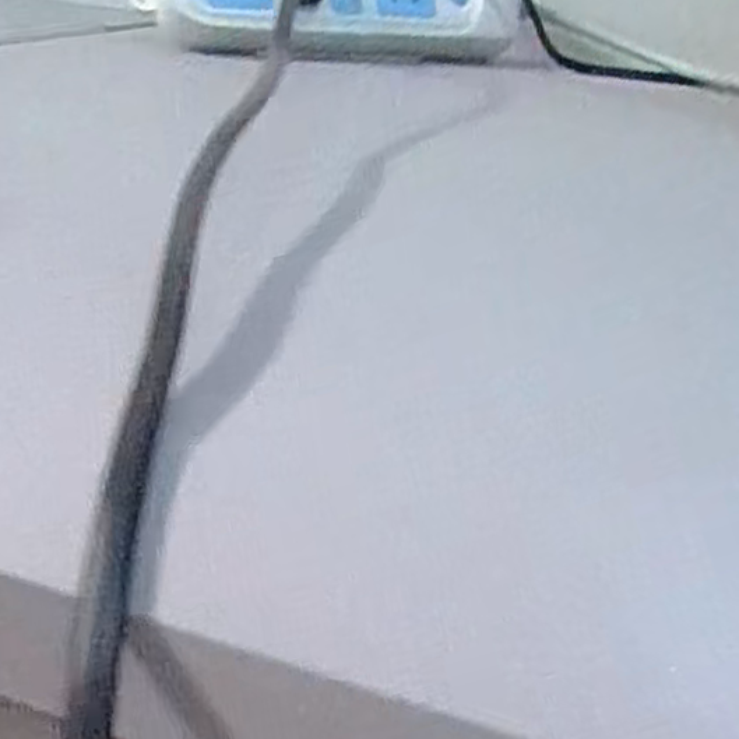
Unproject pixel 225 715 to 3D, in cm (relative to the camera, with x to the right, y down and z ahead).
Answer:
(-1.7, 4.0, 10.7)

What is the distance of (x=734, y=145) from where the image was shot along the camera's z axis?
0.571m

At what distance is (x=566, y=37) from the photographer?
563 mm

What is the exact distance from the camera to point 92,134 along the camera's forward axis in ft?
1.806

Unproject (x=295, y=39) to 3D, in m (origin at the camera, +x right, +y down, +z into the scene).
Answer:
(-0.039, -0.157, 0.491)

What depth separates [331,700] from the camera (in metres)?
0.102

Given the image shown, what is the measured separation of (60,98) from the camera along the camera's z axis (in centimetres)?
50.6

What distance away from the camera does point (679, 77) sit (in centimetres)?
55.7

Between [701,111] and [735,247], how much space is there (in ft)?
0.278

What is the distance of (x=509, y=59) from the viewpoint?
1.825 feet

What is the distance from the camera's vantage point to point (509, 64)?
21.95 inches

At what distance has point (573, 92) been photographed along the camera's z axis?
22.10 inches

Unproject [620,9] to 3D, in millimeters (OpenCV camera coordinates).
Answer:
(134, -197, 595)
